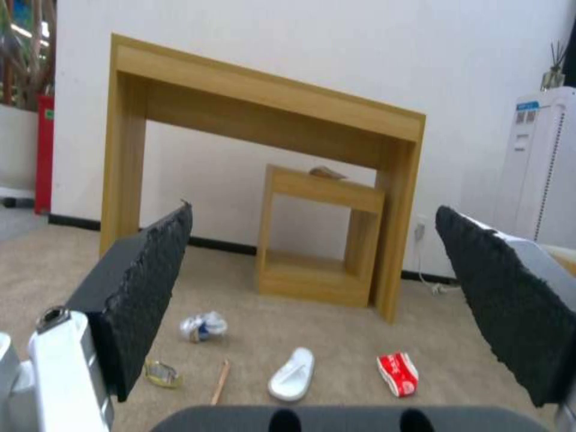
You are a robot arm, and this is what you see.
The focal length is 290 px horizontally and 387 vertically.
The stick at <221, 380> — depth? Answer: 848 mm
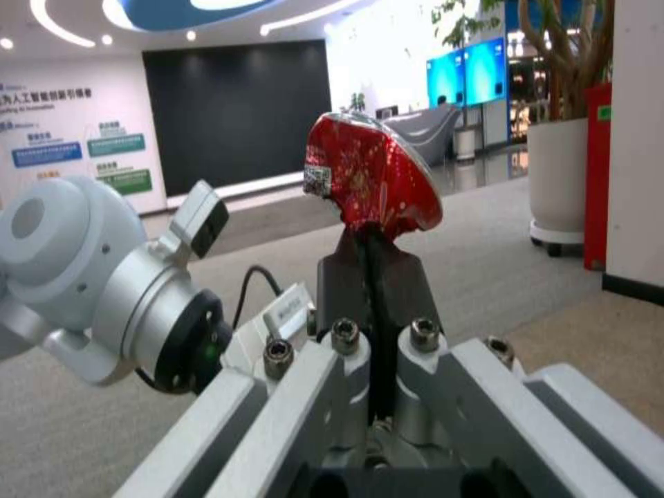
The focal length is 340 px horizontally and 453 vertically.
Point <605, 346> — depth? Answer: 940 mm
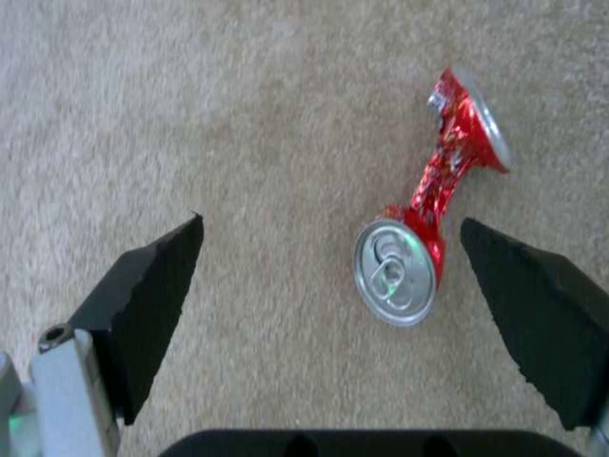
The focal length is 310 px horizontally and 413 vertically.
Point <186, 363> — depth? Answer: 255 mm
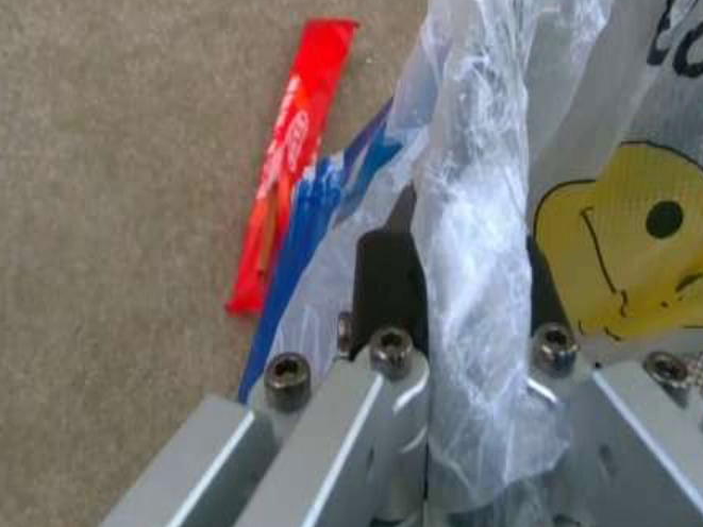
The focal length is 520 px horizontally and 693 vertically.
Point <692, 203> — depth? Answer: 197 mm
